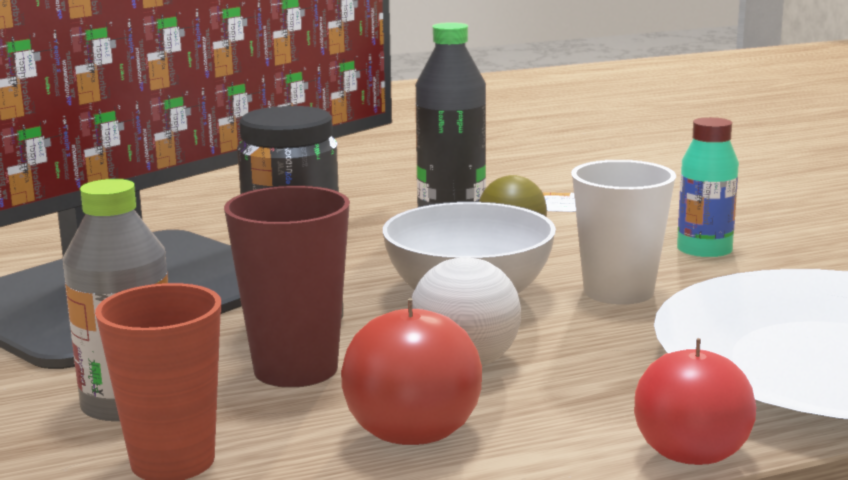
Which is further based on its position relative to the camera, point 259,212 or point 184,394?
point 259,212

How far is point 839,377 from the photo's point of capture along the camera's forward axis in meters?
0.758

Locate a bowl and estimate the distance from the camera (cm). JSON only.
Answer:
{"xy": [470, 239], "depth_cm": 94.8}

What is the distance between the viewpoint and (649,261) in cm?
87.6

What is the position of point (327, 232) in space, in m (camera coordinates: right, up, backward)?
(-0.057, 0.004, -0.731)

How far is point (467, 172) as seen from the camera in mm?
1062

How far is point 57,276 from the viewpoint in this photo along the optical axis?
92.8cm

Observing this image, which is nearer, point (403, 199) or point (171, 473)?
point (171, 473)

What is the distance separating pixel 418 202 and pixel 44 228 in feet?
1.071

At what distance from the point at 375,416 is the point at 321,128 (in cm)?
21.7

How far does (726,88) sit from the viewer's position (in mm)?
1563

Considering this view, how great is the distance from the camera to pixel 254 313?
0.751 metres

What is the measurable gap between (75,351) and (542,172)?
599 mm

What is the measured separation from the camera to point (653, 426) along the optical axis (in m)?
0.650

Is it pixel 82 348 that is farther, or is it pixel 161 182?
pixel 161 182

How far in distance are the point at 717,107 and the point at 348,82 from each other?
59.7 cm

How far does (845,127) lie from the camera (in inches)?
53.70

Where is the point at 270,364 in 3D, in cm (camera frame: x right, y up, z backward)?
(-9.5, -7.7, -76.1)
